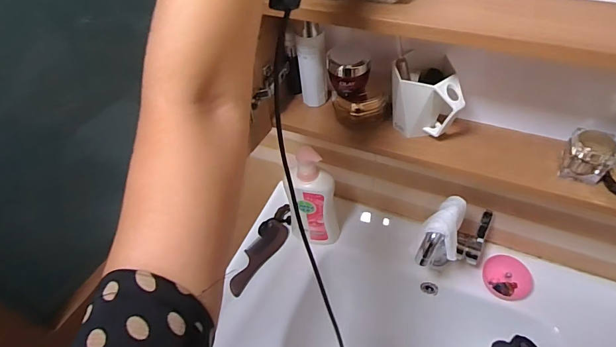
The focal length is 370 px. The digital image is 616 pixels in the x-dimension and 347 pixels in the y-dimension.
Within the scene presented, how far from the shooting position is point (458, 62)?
1.733 feet

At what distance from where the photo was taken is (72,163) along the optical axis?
0.584m

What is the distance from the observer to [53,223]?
571mm

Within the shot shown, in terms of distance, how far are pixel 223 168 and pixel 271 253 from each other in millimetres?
637

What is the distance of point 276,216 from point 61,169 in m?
0.455

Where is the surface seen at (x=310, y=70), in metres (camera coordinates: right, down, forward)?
(0.005, -0.160, 0.580)

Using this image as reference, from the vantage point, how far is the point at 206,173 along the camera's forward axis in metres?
0.230

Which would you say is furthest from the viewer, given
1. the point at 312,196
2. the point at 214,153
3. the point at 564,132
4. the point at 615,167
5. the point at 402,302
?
the point at 402,302

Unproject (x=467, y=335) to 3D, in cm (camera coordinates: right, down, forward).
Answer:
(33.1, 33.7, 77.8)

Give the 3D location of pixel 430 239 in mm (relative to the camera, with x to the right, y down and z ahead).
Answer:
(197, 106, 603)

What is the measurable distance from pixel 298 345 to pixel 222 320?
159 mm

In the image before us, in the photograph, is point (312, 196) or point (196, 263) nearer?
point (196, 263)

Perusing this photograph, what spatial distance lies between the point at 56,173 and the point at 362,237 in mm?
591

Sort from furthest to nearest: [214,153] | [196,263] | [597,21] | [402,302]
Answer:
1. [402,302]
2. [597,21]
3. [214,153]
4. [196,263]

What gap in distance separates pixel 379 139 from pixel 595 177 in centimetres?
28.6

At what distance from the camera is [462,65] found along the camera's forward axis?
53.0 centimetres

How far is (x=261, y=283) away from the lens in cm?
81.1

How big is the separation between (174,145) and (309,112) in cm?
41.3

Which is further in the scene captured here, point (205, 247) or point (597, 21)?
point (597, 21)

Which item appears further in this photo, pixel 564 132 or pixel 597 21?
pixel 564 132

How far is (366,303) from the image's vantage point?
2.714 ft

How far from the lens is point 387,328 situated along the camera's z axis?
830 mm

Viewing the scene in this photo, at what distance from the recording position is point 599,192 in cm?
48.3
